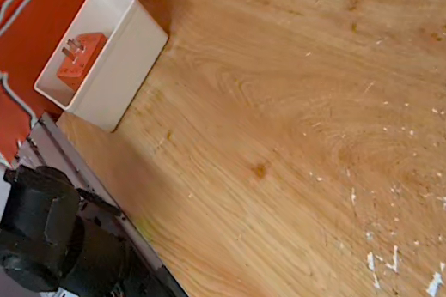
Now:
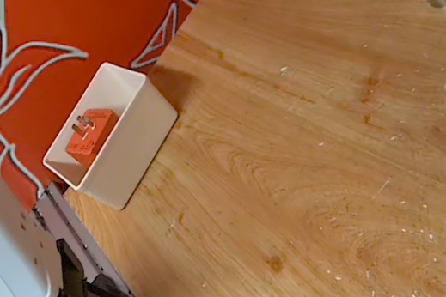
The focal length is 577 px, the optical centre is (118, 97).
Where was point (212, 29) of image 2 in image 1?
out of view
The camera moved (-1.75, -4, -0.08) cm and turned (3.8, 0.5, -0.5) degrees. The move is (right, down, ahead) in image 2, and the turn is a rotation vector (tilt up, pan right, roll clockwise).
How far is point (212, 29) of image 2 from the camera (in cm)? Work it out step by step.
Match in image 1: out of view, so can't triangulate
Estimated depth ≈ 74.7 cm
